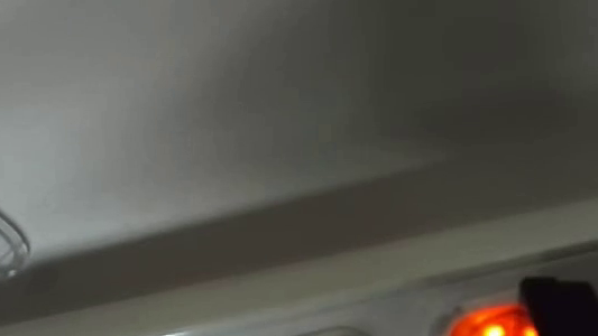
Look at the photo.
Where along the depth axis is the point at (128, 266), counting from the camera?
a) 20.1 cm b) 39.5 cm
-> a)
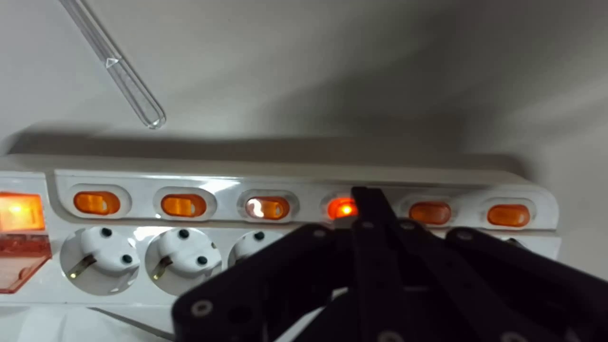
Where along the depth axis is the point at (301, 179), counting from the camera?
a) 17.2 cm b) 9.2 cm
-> a)
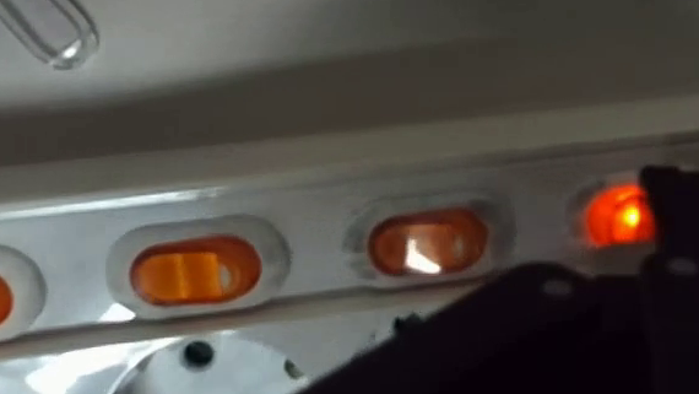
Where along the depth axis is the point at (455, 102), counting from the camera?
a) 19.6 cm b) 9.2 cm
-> a)
